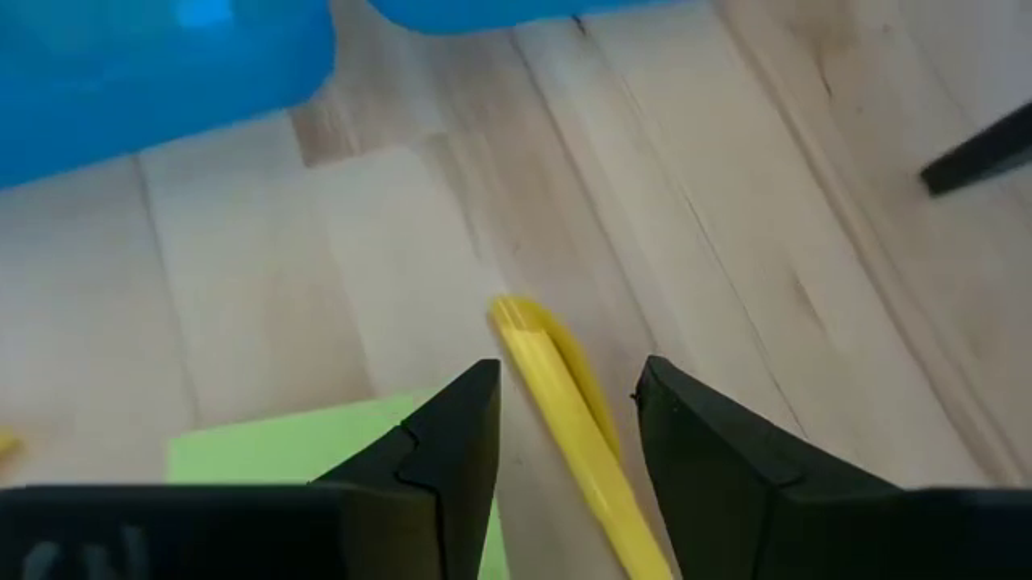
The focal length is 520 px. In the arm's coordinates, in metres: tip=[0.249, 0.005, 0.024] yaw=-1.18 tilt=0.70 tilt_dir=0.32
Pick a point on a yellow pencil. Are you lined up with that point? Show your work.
Yellow pencil: pixel (565, 405)
Spot straight below the gripper: (555, 399)
Gap right in the picture ≈ 0.002 m
Gap up in the picture ≈ -0.001 m
Picture right, in the arm's axes = (cos(yaw), sin(yaw)) = (cos(-1.18), sin(-1.18)) = (0.381, -0.925)
Picture up, in the arm's axes = (-sin(yaw), cos(yaw)) = (0.925, 0.381)
Move = gap right · picture right + gap up · picture up = 0.002 · (0.381, -0.925) + (-0.001) · (0.925, 0.381) = (0.000, -0.002) m
Goal = tip + move = (0.249, 0.005) + (0.000, -0.002) = (0.249, 0.003) m
Distance to move = √(0.000² + (-0.002)²) = 0.002 m
Lined up (within 0.02 m)? 0.002 < 0.02, so yes
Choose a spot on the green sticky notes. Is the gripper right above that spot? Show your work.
Green sticky notes: pixel (308, 443)
Spot straight below the gripper: (555, 399)
Gap right in the picture ≈ -0.063 m
Gap up in the picture ≈ -0.012 m
Picture right, in the arm's axes = (cos(yaw), sin(yaw)) = (cos(-1.18), sin(-1.18)) = (0.381, -0.925)
Picture up, in the arm's axes = (-sin(yaw), cos(yaw)) = (0.925, 0.381)
Move = gap right · picture right + gap up · picture up = -0.063 · (0.381, -0.925) + (-0.012) · (0.925, 0.381) = (-0.035, 0.054) m
Goal = tip + move = (0.249, 0.005) + (-0.035, 0.054) = (0.214, 0.059) m
Distance to move = √((-0.035)² + 0.054²) = 0.064 m
Lined up (within 0.02 m)? 0.064 ≥ 0.02, so no
